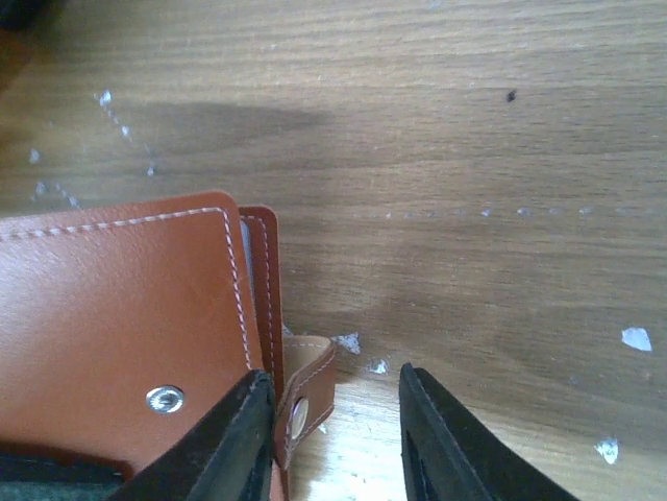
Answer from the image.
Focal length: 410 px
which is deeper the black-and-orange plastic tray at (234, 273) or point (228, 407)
Not visible.

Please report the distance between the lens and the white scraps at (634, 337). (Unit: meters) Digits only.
0.109

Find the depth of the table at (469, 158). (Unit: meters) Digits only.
0.123

